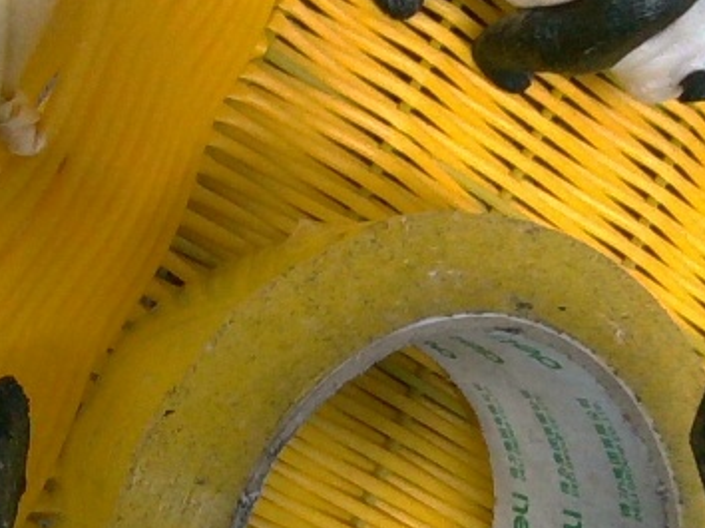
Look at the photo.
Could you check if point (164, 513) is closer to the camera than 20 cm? yep
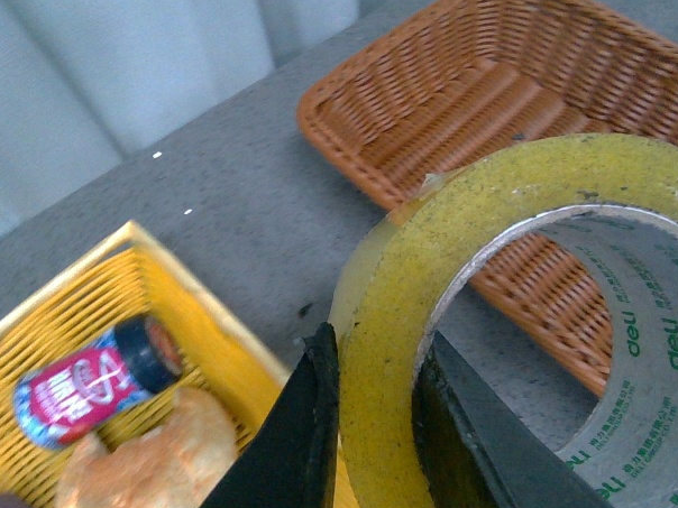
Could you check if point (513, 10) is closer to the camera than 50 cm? yep
